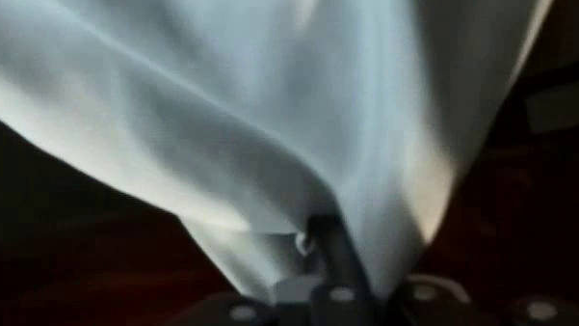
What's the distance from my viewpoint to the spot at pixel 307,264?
15.6 centimetres.
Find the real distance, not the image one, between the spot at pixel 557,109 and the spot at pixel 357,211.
104.3 centimetres.
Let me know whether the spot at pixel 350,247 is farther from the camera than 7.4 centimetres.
Yes.
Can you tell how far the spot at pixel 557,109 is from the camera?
111.6 centimetres.
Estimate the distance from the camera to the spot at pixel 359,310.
12.2 centimetres.
